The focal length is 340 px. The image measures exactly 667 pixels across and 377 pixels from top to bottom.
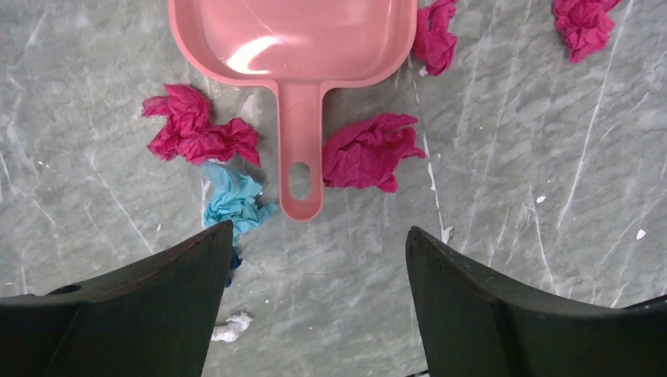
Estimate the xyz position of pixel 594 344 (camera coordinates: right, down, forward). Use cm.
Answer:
(3.6, 2.1, 4.7)

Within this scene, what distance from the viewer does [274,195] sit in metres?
0.245

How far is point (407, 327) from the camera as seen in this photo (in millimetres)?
292

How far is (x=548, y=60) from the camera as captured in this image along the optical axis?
240 mm

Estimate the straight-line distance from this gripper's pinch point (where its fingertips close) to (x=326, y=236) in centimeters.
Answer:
11.1

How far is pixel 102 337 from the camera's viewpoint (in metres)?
0.066

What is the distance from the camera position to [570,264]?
0.958ft

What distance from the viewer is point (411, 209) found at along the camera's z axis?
260 mm

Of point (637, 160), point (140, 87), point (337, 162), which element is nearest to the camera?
point (337, 162)

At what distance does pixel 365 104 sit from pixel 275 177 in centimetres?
8.1

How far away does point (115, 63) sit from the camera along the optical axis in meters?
0.210

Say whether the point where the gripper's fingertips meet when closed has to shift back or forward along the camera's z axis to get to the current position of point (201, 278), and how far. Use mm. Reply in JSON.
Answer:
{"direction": "back", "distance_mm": 34}

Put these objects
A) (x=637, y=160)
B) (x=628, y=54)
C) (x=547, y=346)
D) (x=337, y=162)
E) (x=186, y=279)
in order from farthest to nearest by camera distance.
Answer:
1. (x=637, y=160)
2. (x=628, y=54)
3. (x=337, y=162)
4. (x=186, y=279)
5. (x=547, y=346)

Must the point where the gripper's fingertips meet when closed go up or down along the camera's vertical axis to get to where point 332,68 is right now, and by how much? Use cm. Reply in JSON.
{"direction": "up", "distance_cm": 9.8}

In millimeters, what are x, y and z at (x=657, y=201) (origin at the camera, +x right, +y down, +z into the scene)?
(274, 9, 284)

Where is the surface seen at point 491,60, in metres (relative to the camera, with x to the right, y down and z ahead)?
(0.111, -0.091, 0.235)

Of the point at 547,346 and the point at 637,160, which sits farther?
the point at 637,160

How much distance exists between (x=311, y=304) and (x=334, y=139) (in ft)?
0.467

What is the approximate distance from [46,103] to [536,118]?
33.5 centimetres

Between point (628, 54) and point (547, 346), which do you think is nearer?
point (547, 346)

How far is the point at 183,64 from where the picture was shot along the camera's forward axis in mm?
215

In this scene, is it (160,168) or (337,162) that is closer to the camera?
(337,162)

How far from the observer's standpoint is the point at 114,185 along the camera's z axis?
23.1 cm

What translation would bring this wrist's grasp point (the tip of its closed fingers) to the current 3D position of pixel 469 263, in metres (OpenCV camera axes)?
(0.048, 0.005, -0.046)

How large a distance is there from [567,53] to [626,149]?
0.316 ft

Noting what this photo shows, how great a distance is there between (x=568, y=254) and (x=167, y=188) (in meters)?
0.327

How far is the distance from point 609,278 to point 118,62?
0.424 m
